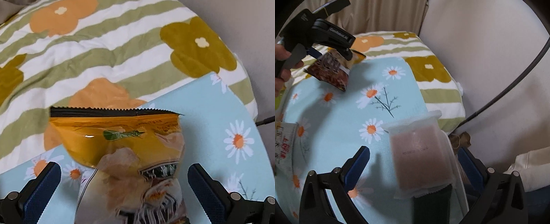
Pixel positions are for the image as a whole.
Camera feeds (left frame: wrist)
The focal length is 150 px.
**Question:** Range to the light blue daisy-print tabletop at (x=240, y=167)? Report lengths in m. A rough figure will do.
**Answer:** 0.14 metres or so.

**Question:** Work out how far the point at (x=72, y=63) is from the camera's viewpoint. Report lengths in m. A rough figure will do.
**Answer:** Looks like 0.40 metres.

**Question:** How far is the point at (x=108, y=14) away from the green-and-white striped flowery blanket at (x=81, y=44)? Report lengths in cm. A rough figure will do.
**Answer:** They're about 17 centimetres apart.

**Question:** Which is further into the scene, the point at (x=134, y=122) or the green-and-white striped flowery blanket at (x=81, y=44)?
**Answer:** The green-and-white striped flowery blanket at (x=81, y=44).

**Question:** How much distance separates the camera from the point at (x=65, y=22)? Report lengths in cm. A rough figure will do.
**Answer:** I'd estimate 45 centimetres.

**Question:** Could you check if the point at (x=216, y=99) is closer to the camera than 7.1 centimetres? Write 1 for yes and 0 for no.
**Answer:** 0

